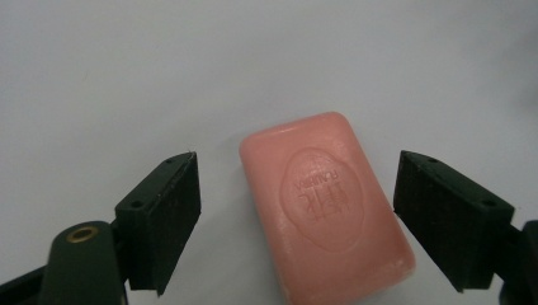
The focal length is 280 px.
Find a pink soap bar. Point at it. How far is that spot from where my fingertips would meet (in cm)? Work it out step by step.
Where the fingertips would meet: at (292, 171), depth ≈ 11.4 cm
Pink soap bar: at (340, 250), depth ≈ 10.4 cm
Forward = object depth − fingertip depth = 10.4 − 11.4 = -1.0 cm
Right of the fingertips ≈ 1.8 cm
Down from the fingertips ≈ 3.0 cm
Total distance = √(forward² + right² + down²) = √((-1.0)² + 1.8² + 3.0²) = 3.6 cm
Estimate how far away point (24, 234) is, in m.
0.135
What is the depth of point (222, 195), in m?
0.141
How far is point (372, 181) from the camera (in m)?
0.115
